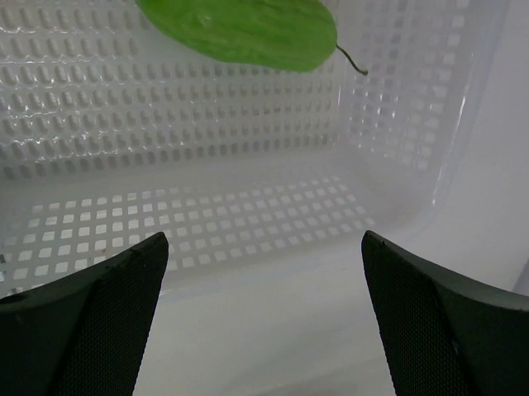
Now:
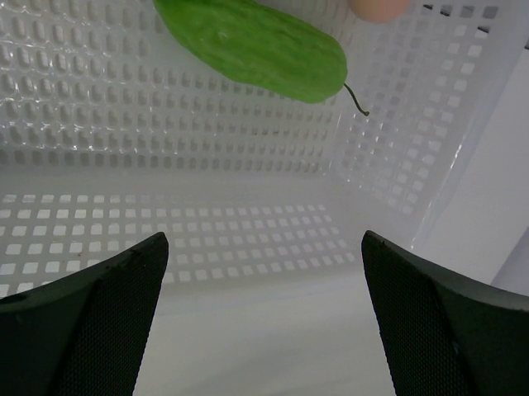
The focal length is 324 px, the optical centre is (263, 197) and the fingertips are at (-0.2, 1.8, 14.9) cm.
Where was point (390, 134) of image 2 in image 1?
[394, 89]
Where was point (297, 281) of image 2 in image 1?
[318, 250]
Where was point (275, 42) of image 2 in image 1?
[255, 13]
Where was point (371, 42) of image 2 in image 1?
out of view
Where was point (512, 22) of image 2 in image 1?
out of view
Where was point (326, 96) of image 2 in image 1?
[320, 62]
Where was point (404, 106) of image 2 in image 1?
[404, 58]
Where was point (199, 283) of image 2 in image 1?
[219, 264]
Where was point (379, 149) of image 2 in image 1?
[385, 108]
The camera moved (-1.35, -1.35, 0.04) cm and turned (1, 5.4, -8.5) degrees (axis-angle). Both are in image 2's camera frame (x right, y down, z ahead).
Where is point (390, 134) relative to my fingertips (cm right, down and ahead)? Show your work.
Match in image 1: (394, 89)
Lens distortion: small
Corrected for the turn = (394, 89) rotated by (-1, -5.4, 8.5) degrees = (373, 116)
Parallax in y = 116 − 134 = -18 px
Pixels from centre = 116 − 197 = -81 px
Depth = (focal length × move down − pixels from centre × move ahead) ÷ parallax = (324 × (-1.35) − (-81) × 0.04) ÷ (-18) = (-437.4 − (-3.24)) ÷ (-18) = -434.16 ÷ (-18) = 24.1 cm
Right of the camera = (x − centre x) × depth ÷ focal length = (390 − 263) × 24.1 ÷ 324 = 9.4 cm
Down from the camera = (y − centre y) × depth ÷ focal length = (134 − 197) × 24.1 ÷ 324 = -4.7 cm
Offset = (right, down, depth) − fingertips = (9.4, -4.7, 24.1) − (-0.2, 1.8, 14.9) = (9.6, -6.5, 9.2) cm
Between the fingers? no
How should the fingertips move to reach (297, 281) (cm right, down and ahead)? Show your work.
Match in image 1: (318, 250)
Lens distortion: small
Corrected for the turn = (318, 250) rotated by (-1, -5.4, 8.5) degrees = (278, 260)
Parallax in y = 260 − 281 = -21 px
Pixels from centre = 260 − 197 = 63 px
Depth = (focal length × move down − pixels from centre × move ahead) ÷ parallax = (324 × (-1.35) − 63 × 0.04) ÷ (-21) = (-437.4 − 2.52) ÷ (-21) = -439.92 ÷ (-21) = 20.9 cm
Right of the camera = (x − centre x) × depth ÷ focal length = (297 − 263) × 20.9 ÷ 324 = 2.2 cm
Down from the camera = (y − centre y) × depth ÷ focal length = (281 − 197) × 20.9 ÷ 324 = 5.4 cm
Offset = (right, down, depth) − fingertips = (2.2, 5.4, 20.9) − (-0.2, 1.8, 14.9) = (2.4, 3.6, 6.0) cm
Between the fingers? no
